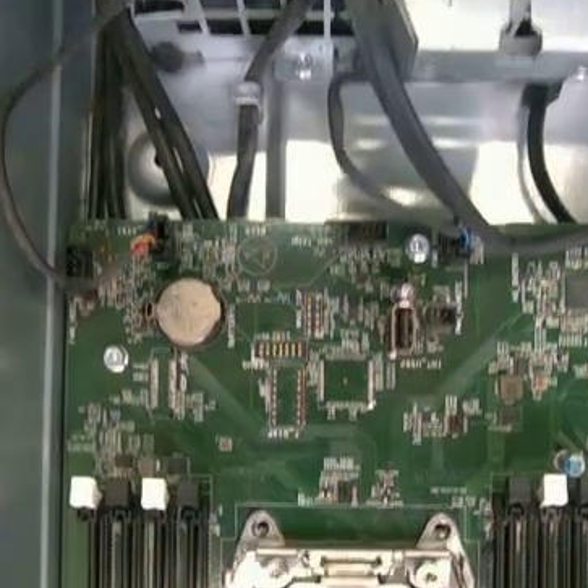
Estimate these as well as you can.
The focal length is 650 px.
Q: gripper aperture needed for the coin battery at column 190, row 311?
A: It measures about 0.8 inches.
Q: Could you tell me how far apart the coin battery at column 190, row 311 and the cover at column 350, row 562 really are?
A: Around 3.5 inches.
Q: Give me the range from the camera to the coin battery at column 190, row 311.
A: Around 7.7 inches.
